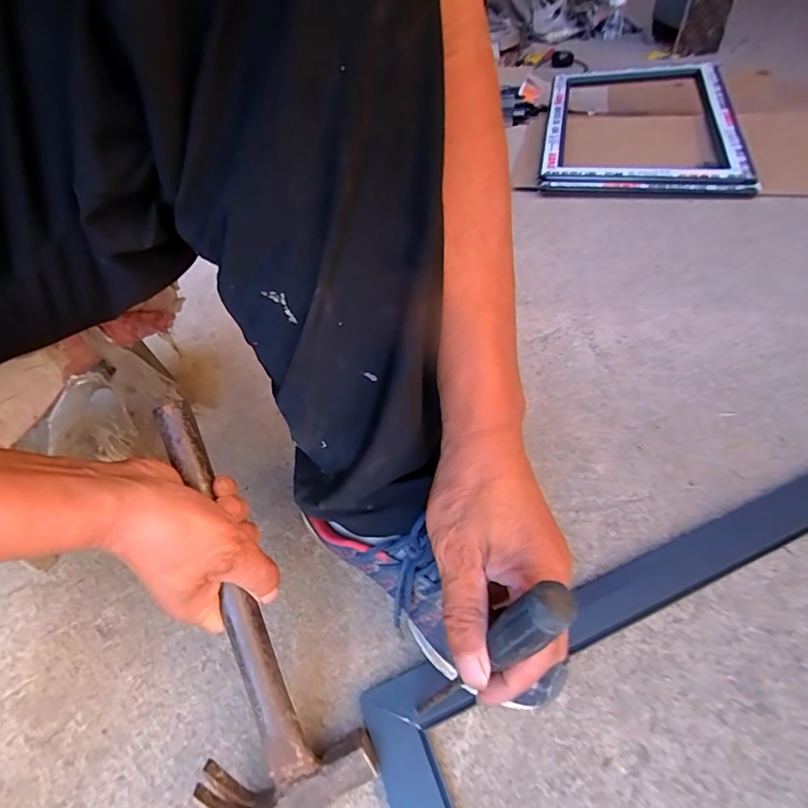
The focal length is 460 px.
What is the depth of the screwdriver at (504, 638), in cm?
28.0
